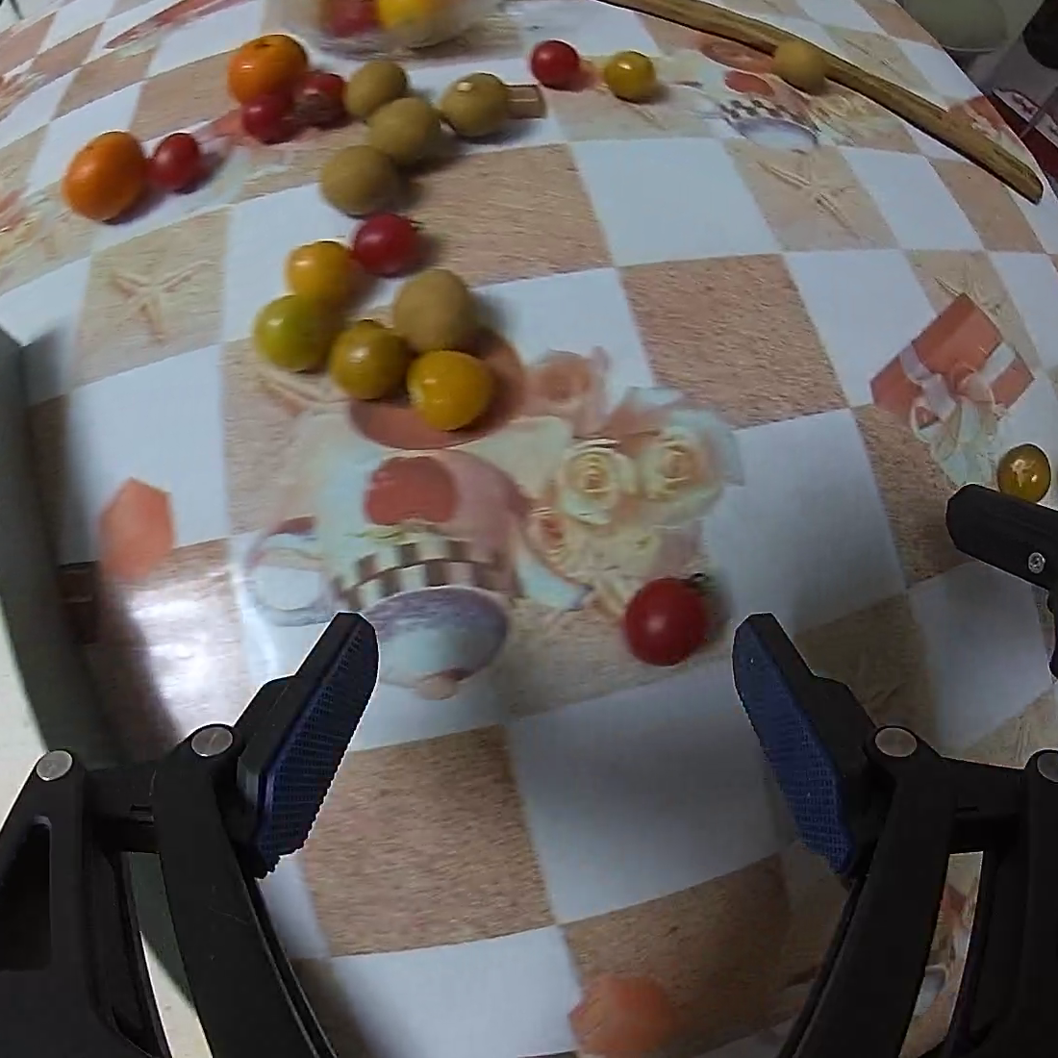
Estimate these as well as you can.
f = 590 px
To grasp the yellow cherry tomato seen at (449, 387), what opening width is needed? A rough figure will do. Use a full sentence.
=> The span of the yellow cherry tomato seen at (449, 387) from edge to edge is 2 centimetres.
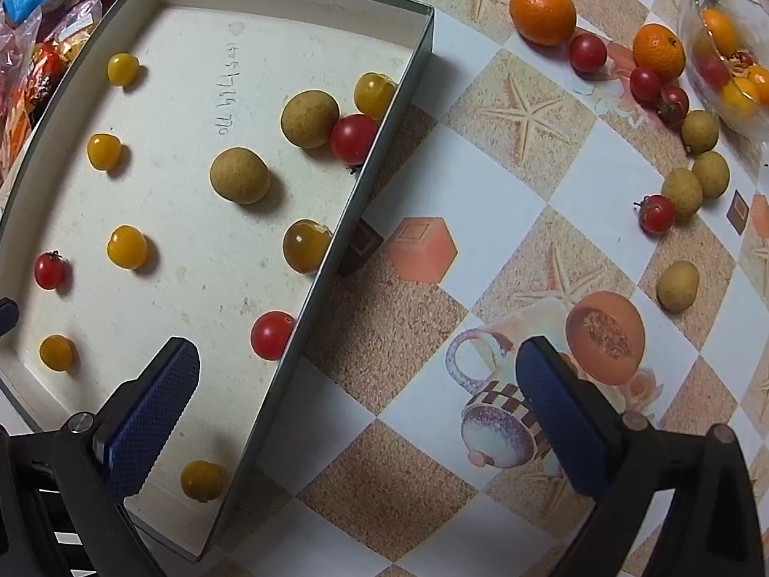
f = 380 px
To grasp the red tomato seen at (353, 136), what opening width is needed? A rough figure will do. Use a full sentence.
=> The span of the red tomato seen at (353, 136) from edge to edge is 2 centimetres.
